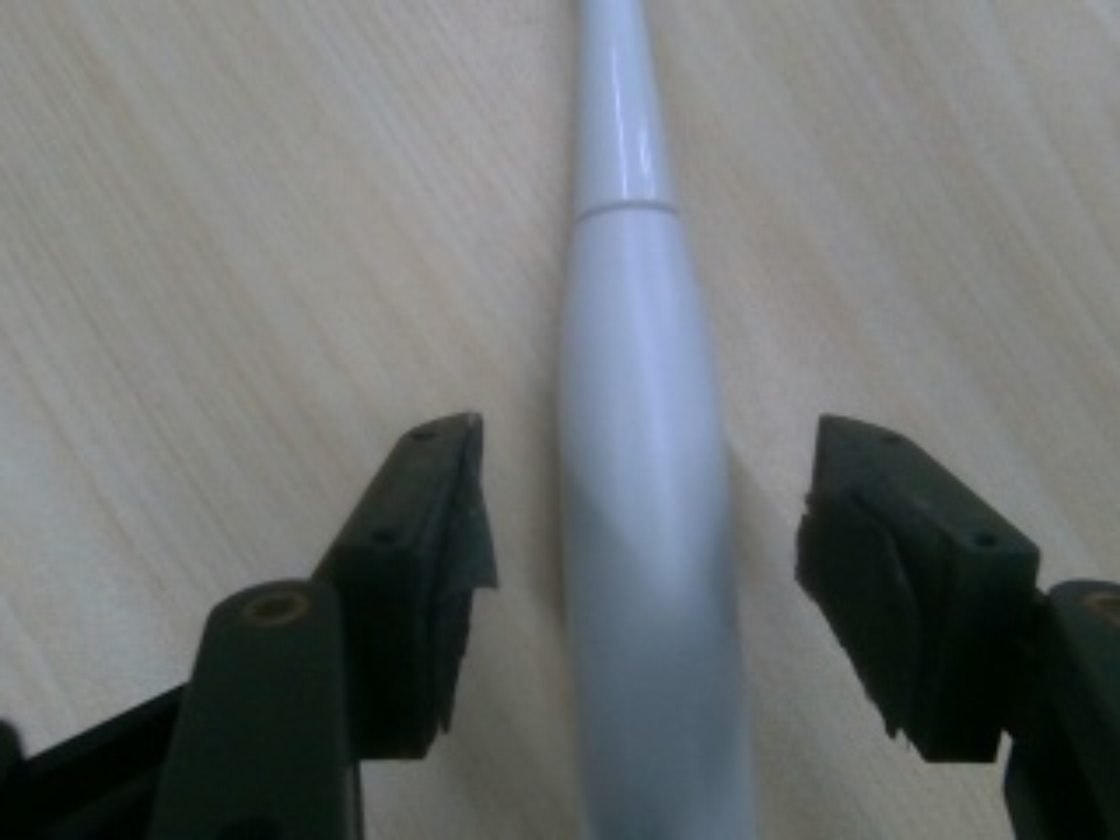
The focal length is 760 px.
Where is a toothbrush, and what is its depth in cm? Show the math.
Position in the image: (645, 505)
Opposite edges: (562, 428), (719, 415)
Span in pixels = sqrt((719 - 562)^2 + (428 - 415)^2) = 158 px
Actual span: about 2.0 cm
Depth = focal length * actual span / span in pixels = 760 * 2.0 / 158 = 9.6 cm
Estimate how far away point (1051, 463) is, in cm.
13.3
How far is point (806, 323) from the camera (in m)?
0.131
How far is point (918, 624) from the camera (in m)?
0.073
